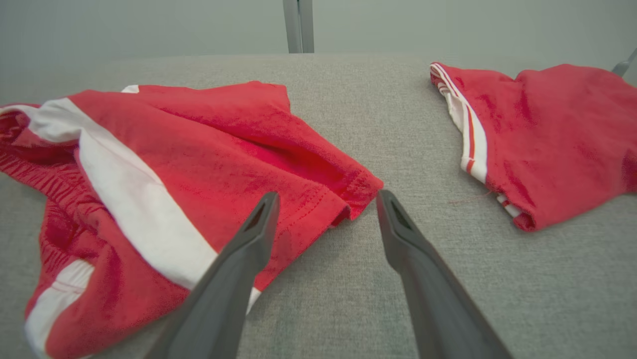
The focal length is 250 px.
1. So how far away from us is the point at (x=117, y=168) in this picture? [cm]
around 13.5 cm
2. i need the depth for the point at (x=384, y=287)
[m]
around 0.132 m
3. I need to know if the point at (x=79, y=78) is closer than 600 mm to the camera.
yes
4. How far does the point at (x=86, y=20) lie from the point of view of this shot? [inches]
around 23.0 in
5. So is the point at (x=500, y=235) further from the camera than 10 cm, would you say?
yes
